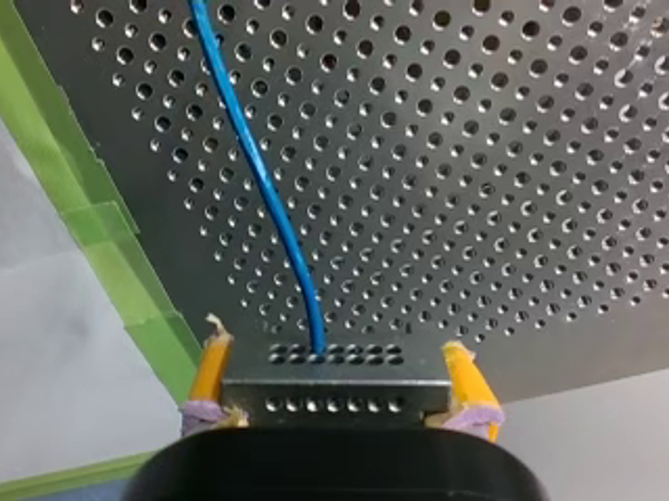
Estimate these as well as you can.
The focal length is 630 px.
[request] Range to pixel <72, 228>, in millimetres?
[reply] Around 397 mm.
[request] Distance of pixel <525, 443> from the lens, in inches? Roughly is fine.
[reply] 19 in, roughly.
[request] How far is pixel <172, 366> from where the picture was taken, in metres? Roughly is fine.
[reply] About 0.46 m.
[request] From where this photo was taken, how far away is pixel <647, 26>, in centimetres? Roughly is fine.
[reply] Pixel <647, 26> sits about 32 cm away.
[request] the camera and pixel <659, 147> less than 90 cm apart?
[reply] Yes.
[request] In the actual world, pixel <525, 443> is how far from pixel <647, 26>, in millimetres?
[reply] Approximately 313 mm.
